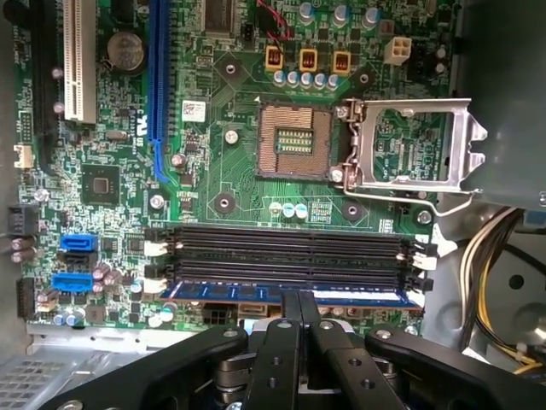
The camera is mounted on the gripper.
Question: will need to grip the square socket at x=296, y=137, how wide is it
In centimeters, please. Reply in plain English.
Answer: The square socket at x=296, y=137 is approximately 4.0 centimeters in width.

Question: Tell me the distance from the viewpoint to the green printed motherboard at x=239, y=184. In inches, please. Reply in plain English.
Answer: Along the camera's viewing axis, the green printed motherboard at x=239, y=184 is 7.7 inches out.

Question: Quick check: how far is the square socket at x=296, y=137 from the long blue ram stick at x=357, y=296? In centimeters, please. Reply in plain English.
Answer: The estimated distance from the long blue ram stick at x=357, y=296 to the square socket at x=296, y=137 is 9.5 centimeters.

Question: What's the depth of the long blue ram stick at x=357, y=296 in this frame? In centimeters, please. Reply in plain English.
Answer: From the viewpoint of this photo, the long blue ram stick at x=357, y=296 is 18.2 centimeters away.

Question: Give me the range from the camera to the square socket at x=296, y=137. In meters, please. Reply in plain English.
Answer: The distance between the lens and the square socket at x=296, y=137 is 0.193 meters.

